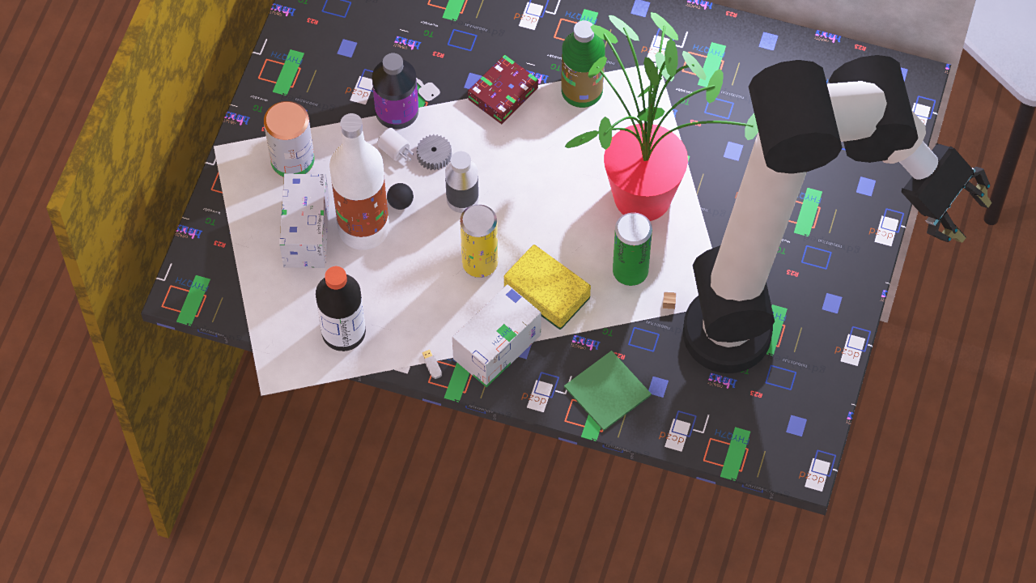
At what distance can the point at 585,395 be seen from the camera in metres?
3.705

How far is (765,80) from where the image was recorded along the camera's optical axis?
10.529ft

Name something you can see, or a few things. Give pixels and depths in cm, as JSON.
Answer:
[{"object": "can", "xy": [632, 248], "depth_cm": 368.5}]

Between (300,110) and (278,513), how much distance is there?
41.93 inches

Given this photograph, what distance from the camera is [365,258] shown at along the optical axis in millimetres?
3814

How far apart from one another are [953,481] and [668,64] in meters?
1.417

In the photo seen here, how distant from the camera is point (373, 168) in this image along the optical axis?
3650mm

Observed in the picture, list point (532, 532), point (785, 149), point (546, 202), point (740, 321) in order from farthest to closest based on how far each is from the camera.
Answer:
point (532, 532) > point (546, 202) > point (740, 321) > point (785, 149)

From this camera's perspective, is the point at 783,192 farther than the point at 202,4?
No

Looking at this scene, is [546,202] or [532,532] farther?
[532,532]

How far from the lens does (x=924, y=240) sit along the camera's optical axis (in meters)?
4.865

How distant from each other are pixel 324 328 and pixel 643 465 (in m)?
1.110

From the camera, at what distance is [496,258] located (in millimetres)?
3777

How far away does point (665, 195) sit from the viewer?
12.312ft

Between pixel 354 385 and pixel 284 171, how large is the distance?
94.5 centimetres

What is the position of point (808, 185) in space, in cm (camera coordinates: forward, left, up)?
(386.9, -43.5, 15.9)

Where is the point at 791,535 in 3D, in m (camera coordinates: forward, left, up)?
(4.593, -0.487, -0.433)

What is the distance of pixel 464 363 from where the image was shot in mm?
3714
